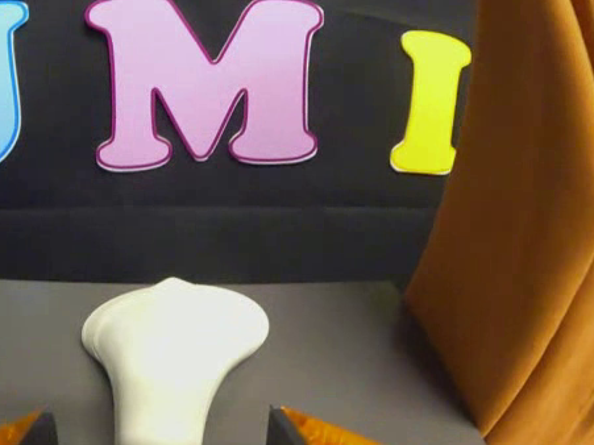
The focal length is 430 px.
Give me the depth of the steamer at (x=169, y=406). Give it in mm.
about 176 millimetres
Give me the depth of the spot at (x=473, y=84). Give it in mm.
about 221 millimetres
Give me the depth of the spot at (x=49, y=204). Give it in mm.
about 599 millimetres
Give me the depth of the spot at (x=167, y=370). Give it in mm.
about 194 millimetres
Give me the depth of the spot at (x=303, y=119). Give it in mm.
about 698 millimetres
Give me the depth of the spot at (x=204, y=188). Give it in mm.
about 688 millimetres
